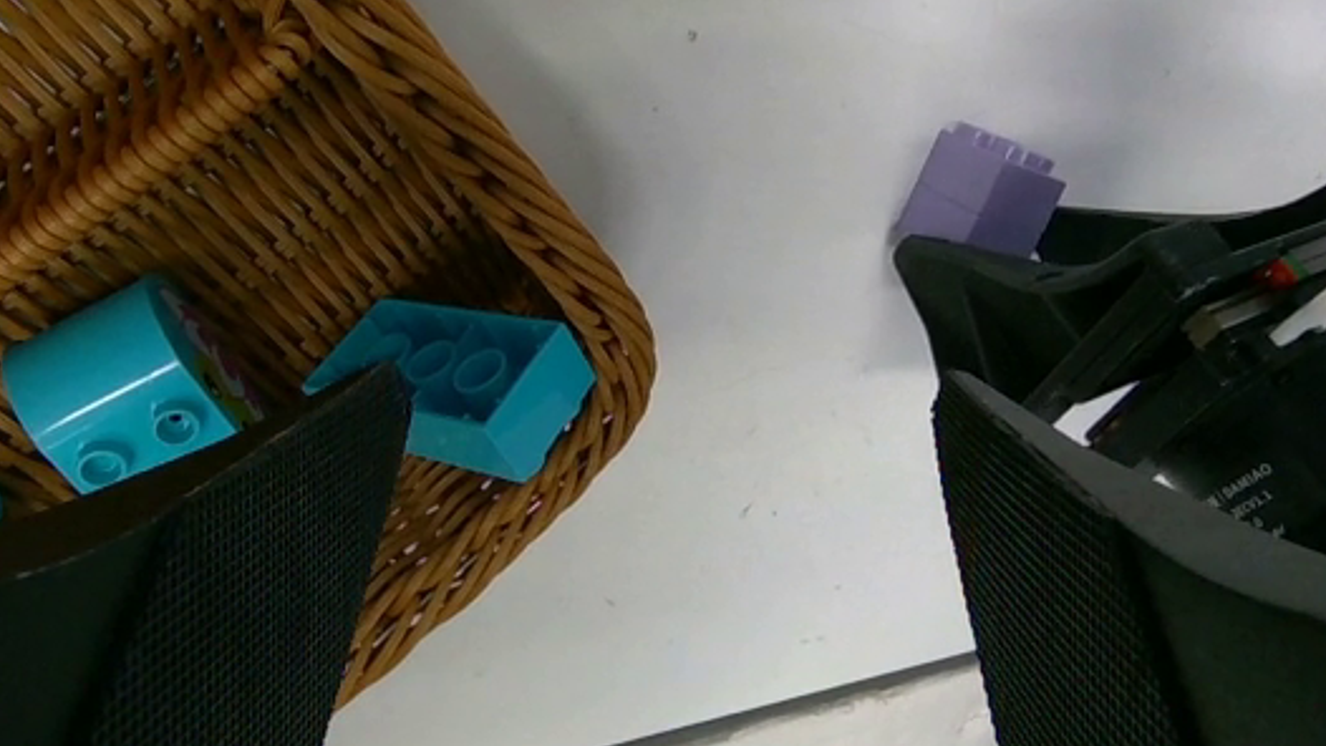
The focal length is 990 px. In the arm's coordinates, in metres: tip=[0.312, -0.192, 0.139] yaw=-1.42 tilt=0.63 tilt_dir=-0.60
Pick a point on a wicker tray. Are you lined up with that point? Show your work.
Wicker tray: pixel (167, 71)
Going straight down, the gripper lands at: (528, 221)
Offset right in the picture ≈ -0.063 m
Offset up in the picture ≈ 0.031 m
Picture right, in the arm's axes = (cos(yaw), sin(yaw)) = (cos(-1.42), sin(-1.42)) = (0.150, -0.989)
Picture up, in the arm's axes = (-sin(yaw), cos(yaw)) = (0.989, 0.150)
Move = offset right × picture right + offset up × picture up = -0.063 × (0.150, -0.989) + 0.031 × (0.989, 0.150) = (0.021, 0.067) m
Target = tip + move = (0.312, -0.192) + (0.021, 0.067) = (0.333, -0.125) m
Distance to move = √(0.021² + 0.067²) = 0.070 m
Lined up (within 0.02 m)? 0.070 ≥ 0.02, so no
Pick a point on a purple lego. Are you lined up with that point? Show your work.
Purple lego: pixel (986, 195)
Going straight down, the gripper lands at: (528, 221)
Offset right in the picture ≈ 0.161 m
Offset up in the picture ≈ -0.034 m (as if seen from straight overhead; perspective puts the point's pixel above the landing spot)
Picture right, in the arm's axes = (cos(yaw), sin(yaw)) = (cos(-1.42), sin(-1.42)) = (0.150, -0.989)
Picture up, in the arm's axes = (-sin(yaw), cos(yaw)) = (0.989, 0.150)
Move = offset right × picture right + offset up × picture up = 0.161 × (0.150, -0.989) + (-0.034) × (0.989, 0.150) = (-0.009, -0.164) m
Target = tip + move = (0.312, -0.192) + (-0.009, -0.164) = (0.303, -0.356) m
Distance to move = √((-0.009)² + (-0.164)²) = 0.164 m
Lined up (within 0.02 m)? 0.164 ≥ 0.02, so no
